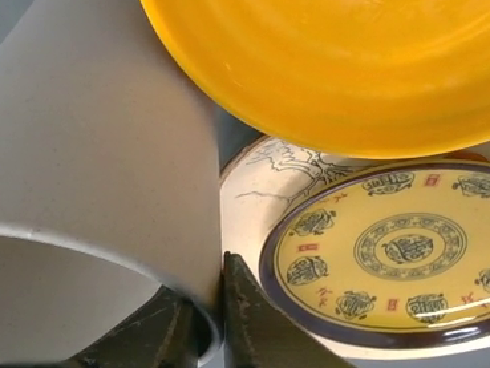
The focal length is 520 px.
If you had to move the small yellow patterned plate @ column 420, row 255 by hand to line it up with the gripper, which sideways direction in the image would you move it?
left
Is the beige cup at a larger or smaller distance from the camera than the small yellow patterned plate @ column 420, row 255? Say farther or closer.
closer
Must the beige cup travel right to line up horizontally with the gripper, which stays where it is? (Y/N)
Y
